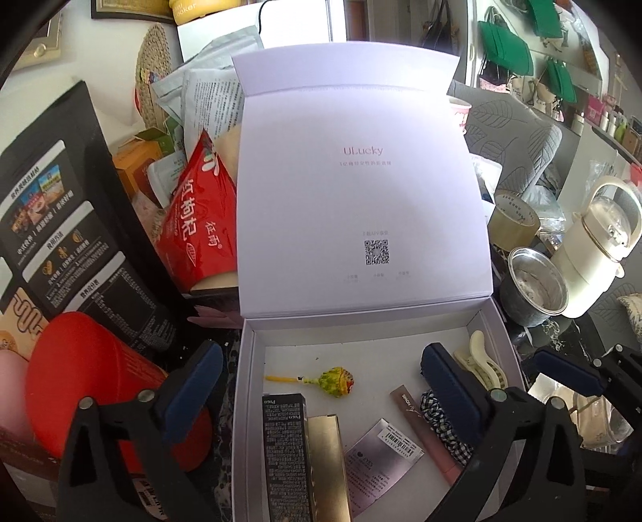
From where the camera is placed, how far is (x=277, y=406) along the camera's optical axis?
0.425ft

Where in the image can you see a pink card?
[380, 453]

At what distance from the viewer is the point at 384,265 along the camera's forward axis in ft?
0.616

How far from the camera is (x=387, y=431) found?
0.521 ft

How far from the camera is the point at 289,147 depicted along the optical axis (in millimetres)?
195

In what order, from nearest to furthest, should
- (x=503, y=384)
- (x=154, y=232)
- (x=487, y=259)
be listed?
(x=503, y=384) → (x=487, y=259) → (x=154, y=232)

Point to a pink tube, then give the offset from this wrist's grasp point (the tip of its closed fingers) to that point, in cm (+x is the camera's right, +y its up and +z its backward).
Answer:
(425, 433), offset (8.6, -9.6, -2.4)

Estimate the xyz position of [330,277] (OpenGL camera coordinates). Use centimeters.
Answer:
(0.8, -0.4, -18.9)

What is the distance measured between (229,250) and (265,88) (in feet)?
0.555

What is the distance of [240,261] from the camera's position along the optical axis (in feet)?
0.625

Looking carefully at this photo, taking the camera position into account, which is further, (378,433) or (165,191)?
(165,191)

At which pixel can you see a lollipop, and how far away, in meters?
[335,381], 0.188 meters

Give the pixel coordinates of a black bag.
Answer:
(60, 225)

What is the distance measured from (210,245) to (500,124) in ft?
2.087

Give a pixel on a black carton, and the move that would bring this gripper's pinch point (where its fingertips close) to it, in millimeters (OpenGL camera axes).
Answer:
(285,453), offset (-19, -68, 20)

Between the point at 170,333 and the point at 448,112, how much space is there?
0.367m

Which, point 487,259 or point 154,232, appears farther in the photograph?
point 154,232

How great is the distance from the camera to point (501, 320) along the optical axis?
0.168 meters

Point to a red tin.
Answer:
[80,385]

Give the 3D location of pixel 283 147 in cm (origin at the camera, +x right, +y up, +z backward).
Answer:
(-3.2, 10.9, -19.5)

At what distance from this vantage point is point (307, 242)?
0.623 feet

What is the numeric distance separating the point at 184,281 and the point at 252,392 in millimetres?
118

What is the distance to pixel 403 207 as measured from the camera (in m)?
0.189
